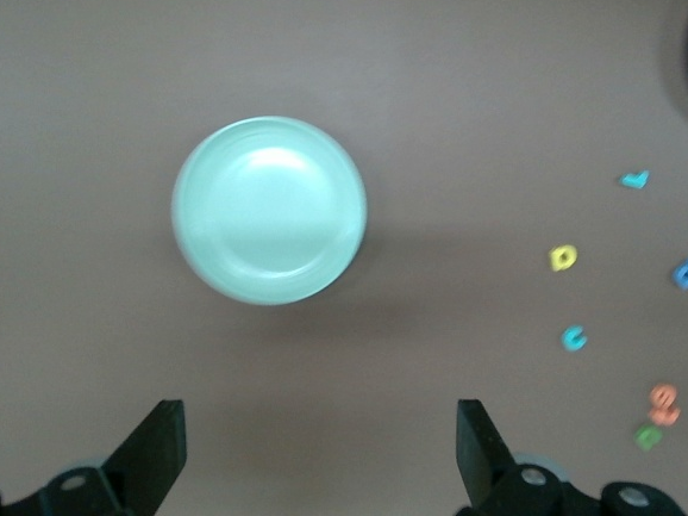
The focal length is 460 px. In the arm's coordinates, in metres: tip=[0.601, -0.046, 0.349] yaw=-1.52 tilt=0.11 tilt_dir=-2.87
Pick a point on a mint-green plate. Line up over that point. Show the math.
Mint-green plate: pixel (269, 197)
Going straight down, the gripper lands at: (334, 230)
Gap right in the picture ≈ -0.069 m
Gap up in the picture ≈ 0.038 m
Picture right, in the arm's axes = (cos(yaw), sin(yaw)) = (cos(-1.52), sin(-1.52)) = (0.051, -0.999)
Picture up, in the arm's axes = (-sin(yaw), cos(yaw)) = (0.999, 0.051)
Move = gap right × picture right + gap up × picture up = -0.069 × (0.051, -0.999) + 0.038 × (0.999, 0.051) = (0.034, 0.071) m
Goal = tip + move = (0.601, -0.046) + (0.034, 0.071) = (0.635, 0.025) m
Distance to move = √(0.034² + 0.071²) = 0.079 m
Lined up before the move (within 0.02 m)? 0.079 ≥ 0.02, so no
